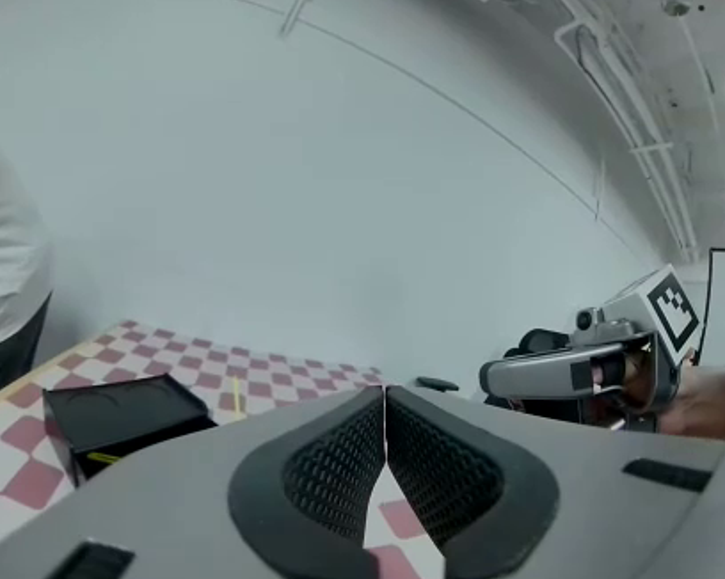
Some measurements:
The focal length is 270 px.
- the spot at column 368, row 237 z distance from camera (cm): 106.9
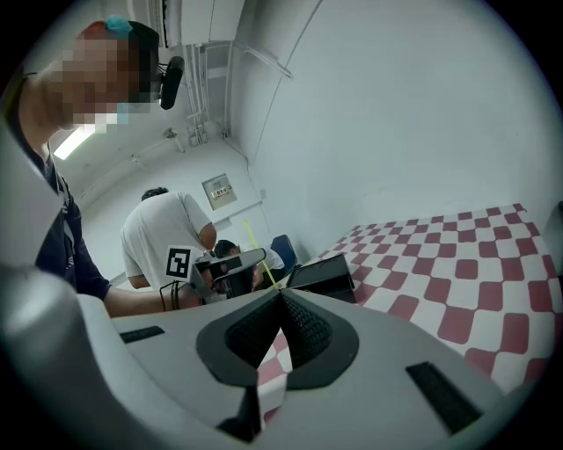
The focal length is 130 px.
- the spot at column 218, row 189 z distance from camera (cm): 222.2
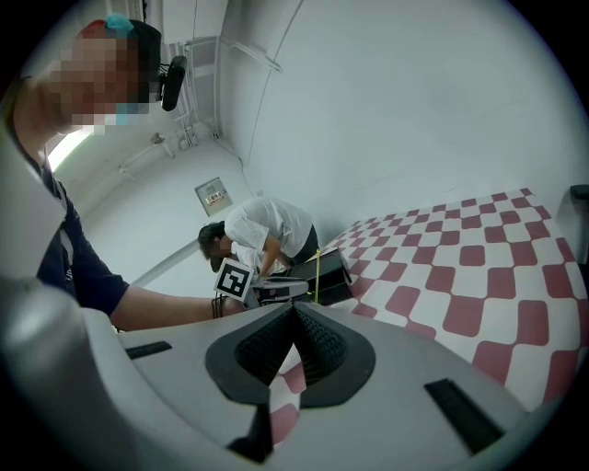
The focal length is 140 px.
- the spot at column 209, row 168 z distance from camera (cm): 207.7
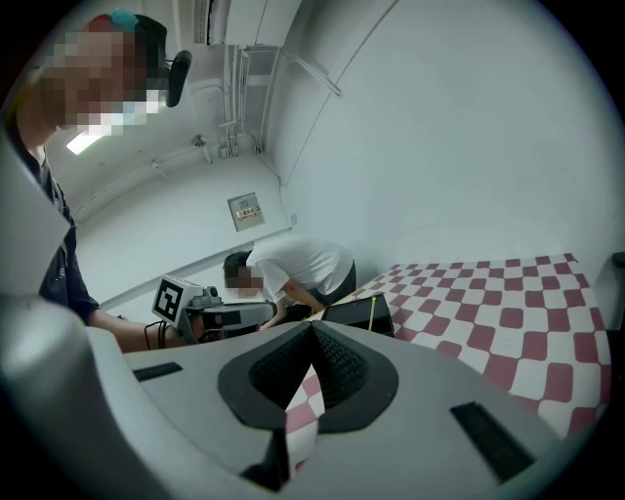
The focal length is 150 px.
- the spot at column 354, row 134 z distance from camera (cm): 83.6
